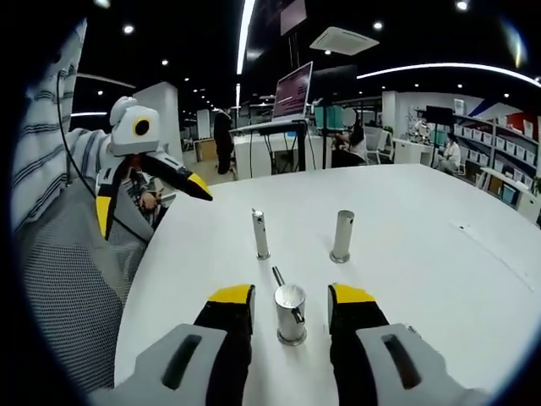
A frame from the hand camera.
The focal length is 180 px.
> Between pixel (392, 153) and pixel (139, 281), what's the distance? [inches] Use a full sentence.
A straight line from pixel (392, 153) to pixel (139, 281) would be 145.0 in long.
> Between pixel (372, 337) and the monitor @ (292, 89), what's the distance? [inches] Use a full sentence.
A straight line from pixel (372, 337) to the monitor @ (292, 89) would be 32.0 in long.
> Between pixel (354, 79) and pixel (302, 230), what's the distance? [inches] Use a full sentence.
A straight line from pixel (354, 79) to pixel (302, 230) would be 70.4 in long.
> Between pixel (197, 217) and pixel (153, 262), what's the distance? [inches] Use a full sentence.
A straight line from pixel (197, 217) to pixel (153, 262) would be 5.6 in long.
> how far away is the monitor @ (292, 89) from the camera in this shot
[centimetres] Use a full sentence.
The monitor @ (292, 89) lies at roughly 64.5 cm from the camera.
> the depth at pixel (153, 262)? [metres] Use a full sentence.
Pixel (153, 262) sits 0.214 m from the camera.
